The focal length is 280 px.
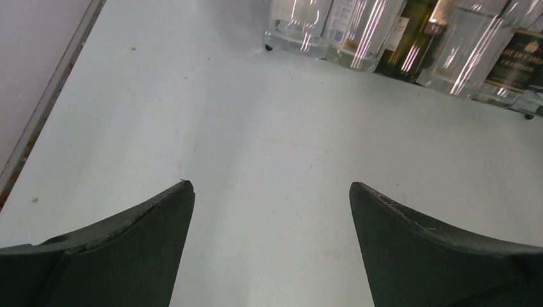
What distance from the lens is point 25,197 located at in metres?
0.31

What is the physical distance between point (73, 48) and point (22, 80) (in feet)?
0.24

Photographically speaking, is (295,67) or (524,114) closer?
(295,67)

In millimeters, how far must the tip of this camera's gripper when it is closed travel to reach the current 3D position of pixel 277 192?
229

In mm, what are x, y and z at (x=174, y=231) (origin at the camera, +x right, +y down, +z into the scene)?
(-44, 34, 121)

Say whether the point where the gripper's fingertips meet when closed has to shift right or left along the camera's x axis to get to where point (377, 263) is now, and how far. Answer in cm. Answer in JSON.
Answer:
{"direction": "right", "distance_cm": 4.4}

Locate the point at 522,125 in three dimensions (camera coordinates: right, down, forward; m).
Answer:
(0.464, -0.054, 0.507)

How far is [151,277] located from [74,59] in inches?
15.54

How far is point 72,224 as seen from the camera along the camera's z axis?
0.32 metres

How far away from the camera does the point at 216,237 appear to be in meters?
0.34

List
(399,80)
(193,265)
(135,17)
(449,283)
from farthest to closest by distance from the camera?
(399,80) > (135,17) > (193,265) > (449,283)

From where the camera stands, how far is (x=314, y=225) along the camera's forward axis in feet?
1.23

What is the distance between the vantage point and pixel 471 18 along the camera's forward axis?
0.38 m

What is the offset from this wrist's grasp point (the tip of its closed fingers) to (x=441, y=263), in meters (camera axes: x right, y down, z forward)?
(0.044, 0.009, -0.082)

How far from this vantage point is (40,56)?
0.36 metres

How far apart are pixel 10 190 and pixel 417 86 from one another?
0.60 metres

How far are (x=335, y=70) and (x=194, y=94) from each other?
0.23 m

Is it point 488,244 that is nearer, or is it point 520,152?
point 488,244

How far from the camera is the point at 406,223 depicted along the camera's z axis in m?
0.09

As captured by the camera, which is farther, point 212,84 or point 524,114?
point 524,114

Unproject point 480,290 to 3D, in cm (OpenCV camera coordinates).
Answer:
(4.3, 2.8, 5.7)

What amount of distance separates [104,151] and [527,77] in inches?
24.40

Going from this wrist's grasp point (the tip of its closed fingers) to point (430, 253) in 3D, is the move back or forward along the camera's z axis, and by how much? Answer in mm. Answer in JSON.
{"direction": "back", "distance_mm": 77}

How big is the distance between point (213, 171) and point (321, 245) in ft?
0.58

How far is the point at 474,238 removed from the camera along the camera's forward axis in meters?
0.07

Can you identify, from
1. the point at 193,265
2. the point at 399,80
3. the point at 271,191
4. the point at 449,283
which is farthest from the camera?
the point at 399,80

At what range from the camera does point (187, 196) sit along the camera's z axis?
0.14 m
